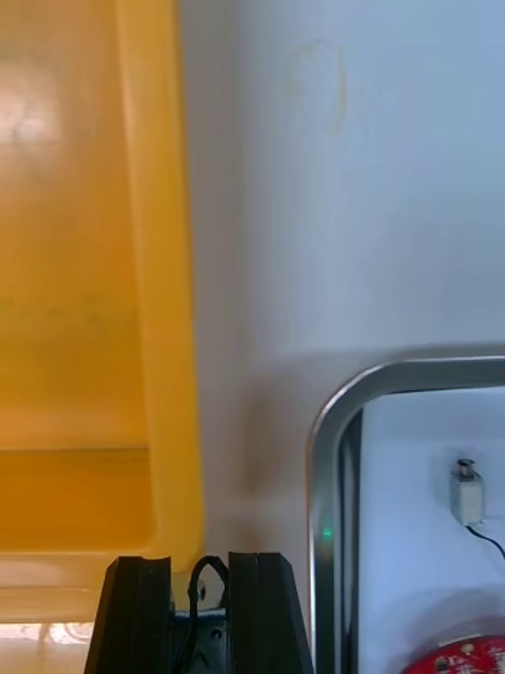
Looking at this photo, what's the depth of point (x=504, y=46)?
21.4 centimetres
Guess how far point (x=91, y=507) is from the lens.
21.4 centimetres
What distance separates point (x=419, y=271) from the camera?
23.7 centimetres
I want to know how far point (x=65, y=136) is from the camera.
21.4 centimetres
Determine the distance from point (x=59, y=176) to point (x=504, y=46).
17.8 centimetres
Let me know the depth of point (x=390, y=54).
21.2 centimetres
